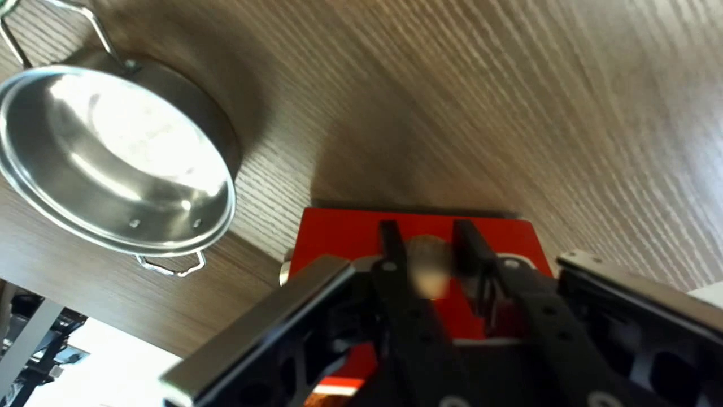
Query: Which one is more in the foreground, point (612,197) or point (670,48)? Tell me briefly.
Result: Should be point (670,48).
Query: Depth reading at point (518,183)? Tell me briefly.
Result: Roughly 19.8 centimeters from the viewpoint.
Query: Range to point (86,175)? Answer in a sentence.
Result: It's roughly 20.7 centimeters from the lens.
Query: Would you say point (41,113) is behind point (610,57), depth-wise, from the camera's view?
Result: Yes
